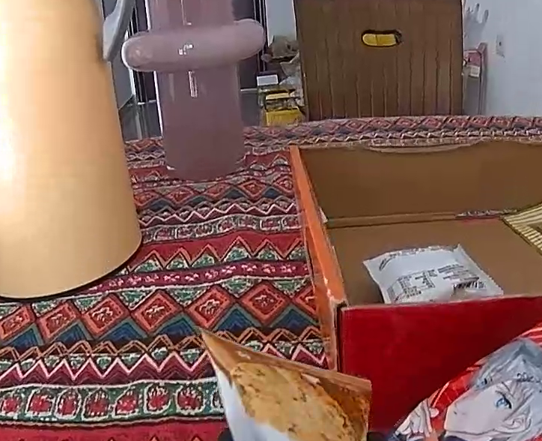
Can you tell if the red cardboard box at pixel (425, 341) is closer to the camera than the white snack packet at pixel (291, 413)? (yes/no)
no
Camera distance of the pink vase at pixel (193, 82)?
It's roughly 56.1 cm from the lens.
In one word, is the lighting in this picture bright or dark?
Bright
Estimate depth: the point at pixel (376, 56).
128.0 cm or so.
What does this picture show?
A table with a colourful patterned cloth holds a tall yellowish jug, a purple ringed object, an open red cardboard box with a white packet inside, and more packets in front.
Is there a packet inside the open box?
Yes, a white packet is lying inside the open box.
